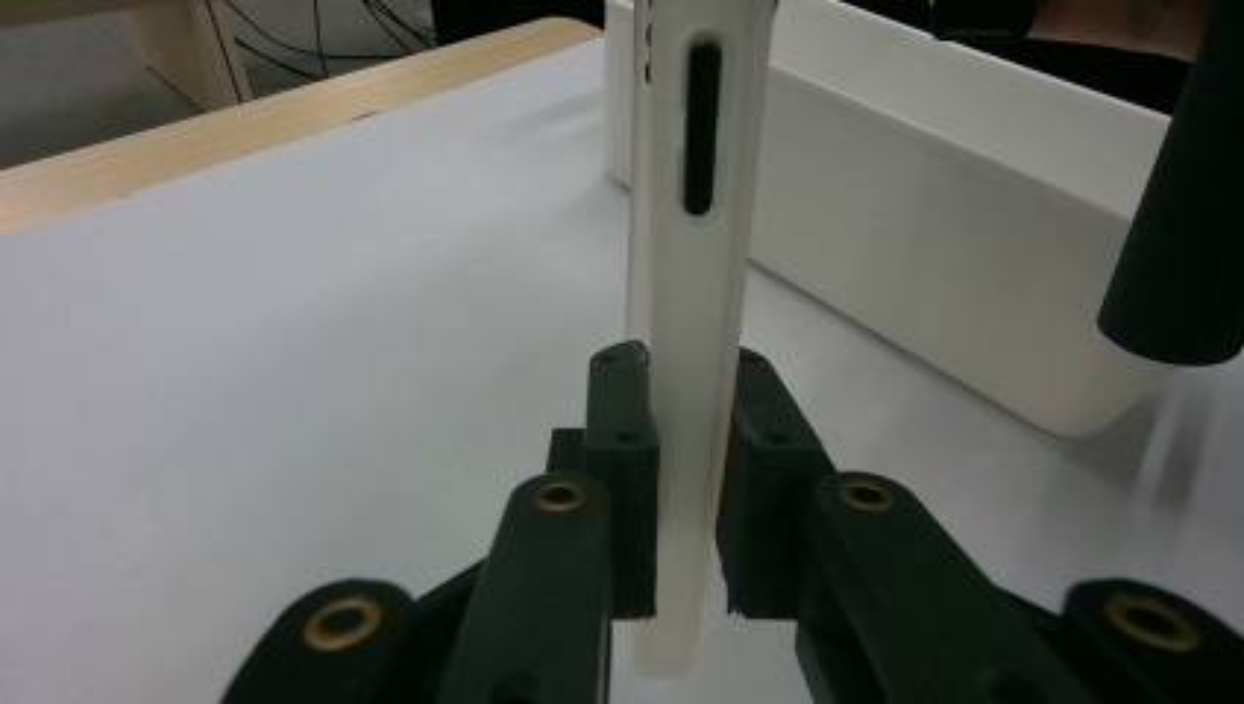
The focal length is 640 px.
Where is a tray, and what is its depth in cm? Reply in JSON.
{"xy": [940, 250], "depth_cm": 24.1}
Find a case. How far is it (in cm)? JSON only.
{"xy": [690, 365], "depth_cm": 7.6}
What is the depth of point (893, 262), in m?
0.257
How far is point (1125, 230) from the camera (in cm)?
19.8
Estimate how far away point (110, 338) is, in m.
0.242
